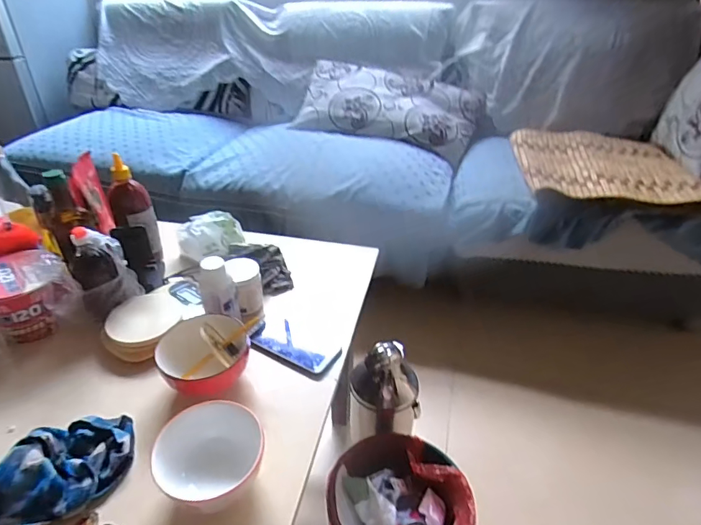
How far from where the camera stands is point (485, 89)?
5.989ft

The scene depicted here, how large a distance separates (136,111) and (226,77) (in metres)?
0.465

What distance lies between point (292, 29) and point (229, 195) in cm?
99.3

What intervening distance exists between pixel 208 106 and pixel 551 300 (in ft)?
5.752

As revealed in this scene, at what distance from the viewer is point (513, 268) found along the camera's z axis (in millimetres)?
1802

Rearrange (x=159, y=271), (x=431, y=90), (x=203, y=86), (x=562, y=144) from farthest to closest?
(x=203, y=86)
(x=431, y=90)
(x=562, y=144)
(x=159, y=271)

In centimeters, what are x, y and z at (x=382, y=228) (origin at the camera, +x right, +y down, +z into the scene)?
(10.2, -11.3, 147.2)

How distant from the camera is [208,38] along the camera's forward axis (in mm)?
2115

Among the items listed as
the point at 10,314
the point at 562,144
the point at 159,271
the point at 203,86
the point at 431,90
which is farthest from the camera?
the point at 203,86

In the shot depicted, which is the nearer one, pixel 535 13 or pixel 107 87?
pixel 535 13

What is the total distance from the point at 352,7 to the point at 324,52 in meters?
0.228

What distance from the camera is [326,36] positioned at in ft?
6.660

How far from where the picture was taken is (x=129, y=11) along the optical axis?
220.6 cm

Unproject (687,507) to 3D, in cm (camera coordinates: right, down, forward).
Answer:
(96.3, 70.5, 135.1)

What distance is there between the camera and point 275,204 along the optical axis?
151.5 centimetres

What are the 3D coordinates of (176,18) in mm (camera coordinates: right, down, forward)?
(-854, -1201, 2135)

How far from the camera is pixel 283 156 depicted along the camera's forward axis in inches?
64.07

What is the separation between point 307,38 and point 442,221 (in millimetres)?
1213

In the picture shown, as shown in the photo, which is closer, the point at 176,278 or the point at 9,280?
the point at 9,280

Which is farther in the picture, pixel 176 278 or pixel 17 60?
pixel 17 60

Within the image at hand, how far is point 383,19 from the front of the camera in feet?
6.387

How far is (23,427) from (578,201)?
141.7 cm

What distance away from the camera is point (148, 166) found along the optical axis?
1.716 metres
